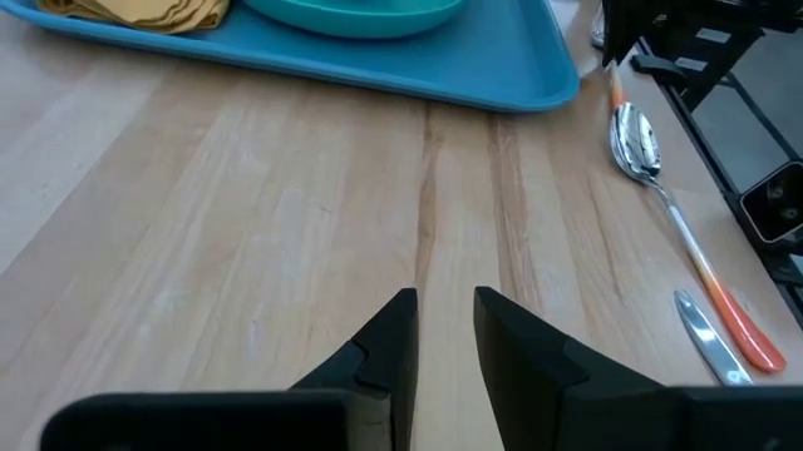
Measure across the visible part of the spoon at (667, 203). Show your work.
True size ≈ 19.3 cm
Edges: (615, 112), (764, 371)
Size in the image = √((764 − 615)² + (371 − 112)²) = 299 px
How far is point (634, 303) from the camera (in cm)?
23.1
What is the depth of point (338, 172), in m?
0.257
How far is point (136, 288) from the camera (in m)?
0.189
